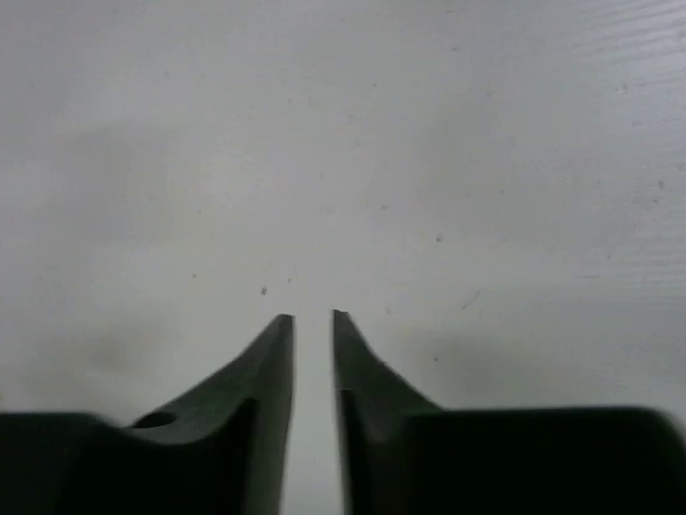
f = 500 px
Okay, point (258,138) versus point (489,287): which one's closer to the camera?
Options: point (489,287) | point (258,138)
point (489,287)
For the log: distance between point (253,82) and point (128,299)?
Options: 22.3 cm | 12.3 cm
22.3 cm
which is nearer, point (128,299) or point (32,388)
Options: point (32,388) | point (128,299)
point (128,299)
